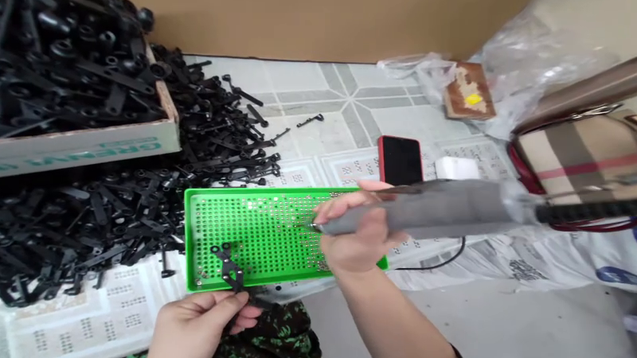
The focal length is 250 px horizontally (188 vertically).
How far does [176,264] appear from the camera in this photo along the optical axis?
0.259 meters

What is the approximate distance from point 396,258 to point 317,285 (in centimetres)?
13.4

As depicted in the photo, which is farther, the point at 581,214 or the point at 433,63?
the point at 433,63

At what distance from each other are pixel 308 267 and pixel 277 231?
0.238ft

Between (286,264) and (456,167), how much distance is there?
0.350 metres

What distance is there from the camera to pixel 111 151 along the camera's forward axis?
6.39 inches

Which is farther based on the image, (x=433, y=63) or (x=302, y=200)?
(x=433, y=63)

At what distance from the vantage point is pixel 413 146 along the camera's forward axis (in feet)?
1.604

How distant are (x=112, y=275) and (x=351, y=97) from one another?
0.490m

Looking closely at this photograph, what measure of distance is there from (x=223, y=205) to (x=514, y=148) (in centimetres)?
58.7

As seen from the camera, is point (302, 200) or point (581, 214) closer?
point (581, 214)

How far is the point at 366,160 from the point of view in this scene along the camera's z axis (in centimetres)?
42.5

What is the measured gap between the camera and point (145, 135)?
0.510 feet

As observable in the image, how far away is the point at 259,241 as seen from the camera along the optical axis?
0.968ft

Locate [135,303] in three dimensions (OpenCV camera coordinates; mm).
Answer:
(-199, 180, 227)

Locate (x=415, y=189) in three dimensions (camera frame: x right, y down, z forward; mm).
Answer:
(66, 11, 184)

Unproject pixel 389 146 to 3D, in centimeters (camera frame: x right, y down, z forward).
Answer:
(12.1, -7.3, 47.3)

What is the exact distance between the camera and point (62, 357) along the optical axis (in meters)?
0.185

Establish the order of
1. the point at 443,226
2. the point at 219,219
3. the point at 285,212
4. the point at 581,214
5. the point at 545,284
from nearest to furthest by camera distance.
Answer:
the point at 581,214 → the point at 443,226 → the point at 219,219 → the point at 285,212 → the point at 545,284

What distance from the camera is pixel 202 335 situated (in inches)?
7.10

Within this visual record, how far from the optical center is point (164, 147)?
0.187 metres

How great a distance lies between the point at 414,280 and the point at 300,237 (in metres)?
0.963

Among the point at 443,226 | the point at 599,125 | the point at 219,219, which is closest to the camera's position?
the point at 443,226
